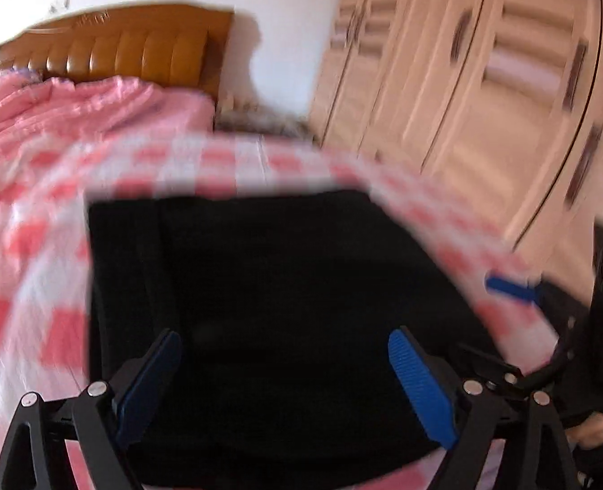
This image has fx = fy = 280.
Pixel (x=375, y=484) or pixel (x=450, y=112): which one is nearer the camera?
Looks like pixel (x=375, y=484).
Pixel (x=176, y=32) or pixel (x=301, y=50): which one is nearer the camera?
Looks like pixel (x=176, y=32).
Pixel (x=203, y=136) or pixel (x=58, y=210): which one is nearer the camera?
Looks like pixel (x=58, y=210).
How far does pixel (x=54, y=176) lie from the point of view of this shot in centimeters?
It's roughly 30.1 cm from the lens.
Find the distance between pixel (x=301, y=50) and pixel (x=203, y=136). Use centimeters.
It comes to 144.1 cm.
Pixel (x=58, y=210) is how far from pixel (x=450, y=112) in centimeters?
It's about 93.6 cm.
